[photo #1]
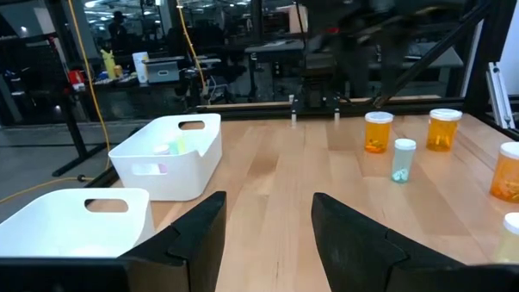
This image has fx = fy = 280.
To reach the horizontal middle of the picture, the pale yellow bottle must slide left.
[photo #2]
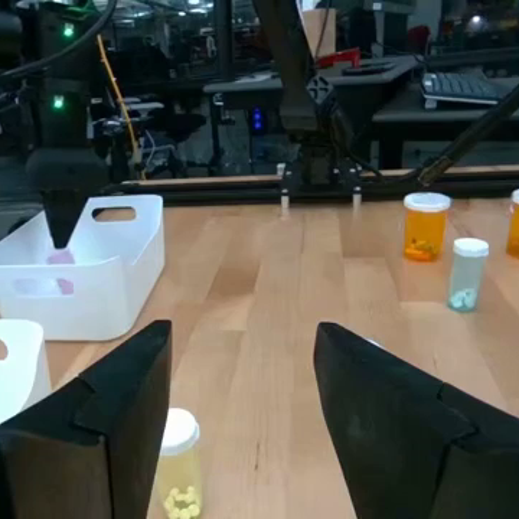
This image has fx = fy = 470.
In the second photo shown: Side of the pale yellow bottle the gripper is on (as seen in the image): right
